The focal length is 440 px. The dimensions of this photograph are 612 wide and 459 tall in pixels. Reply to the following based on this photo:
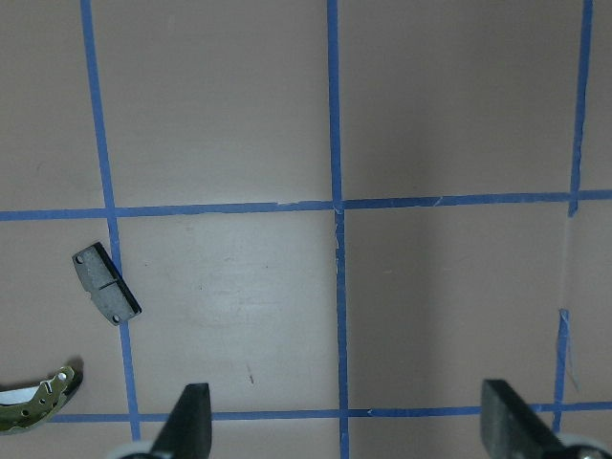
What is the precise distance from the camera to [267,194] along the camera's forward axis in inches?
18.05

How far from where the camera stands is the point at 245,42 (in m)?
0.43

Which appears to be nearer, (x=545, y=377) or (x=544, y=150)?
(x=544, y=150)

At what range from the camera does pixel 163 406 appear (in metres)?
0.51

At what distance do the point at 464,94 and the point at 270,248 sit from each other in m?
0.25

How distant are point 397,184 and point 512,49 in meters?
0.17

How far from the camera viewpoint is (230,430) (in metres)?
0.51

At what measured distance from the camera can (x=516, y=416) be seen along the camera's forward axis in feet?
0.40

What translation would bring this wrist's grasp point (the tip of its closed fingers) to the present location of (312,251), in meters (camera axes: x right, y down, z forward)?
(-0.010, -0.035, 0.308)

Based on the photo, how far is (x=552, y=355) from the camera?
1.595 ft

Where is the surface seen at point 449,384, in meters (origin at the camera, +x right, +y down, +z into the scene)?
(0.156, 0.175, 0.494)

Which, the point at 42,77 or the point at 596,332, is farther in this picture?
the point at 596,332

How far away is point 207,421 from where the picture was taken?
0.14 metres

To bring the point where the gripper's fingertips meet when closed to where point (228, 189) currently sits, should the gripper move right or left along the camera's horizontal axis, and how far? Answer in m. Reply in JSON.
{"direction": "left", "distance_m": 0.097}

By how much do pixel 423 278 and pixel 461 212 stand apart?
0.08 meters

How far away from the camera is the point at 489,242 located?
0.46 m

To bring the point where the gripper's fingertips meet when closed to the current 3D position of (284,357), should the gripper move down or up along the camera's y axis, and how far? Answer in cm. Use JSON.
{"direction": "down", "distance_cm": 8.4}

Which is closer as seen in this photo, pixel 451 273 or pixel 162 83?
pixel 162 83

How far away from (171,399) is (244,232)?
212mm

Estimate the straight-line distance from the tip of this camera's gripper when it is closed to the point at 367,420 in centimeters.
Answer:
38.2

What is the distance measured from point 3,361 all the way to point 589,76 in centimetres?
69.4

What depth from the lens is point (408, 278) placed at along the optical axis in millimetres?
473

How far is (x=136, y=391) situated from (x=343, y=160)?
0.35 meters

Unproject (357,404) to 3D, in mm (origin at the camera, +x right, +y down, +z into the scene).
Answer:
(53, 200, 500)

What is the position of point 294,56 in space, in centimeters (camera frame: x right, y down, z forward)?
(-1.6, -16.8, 43.3)
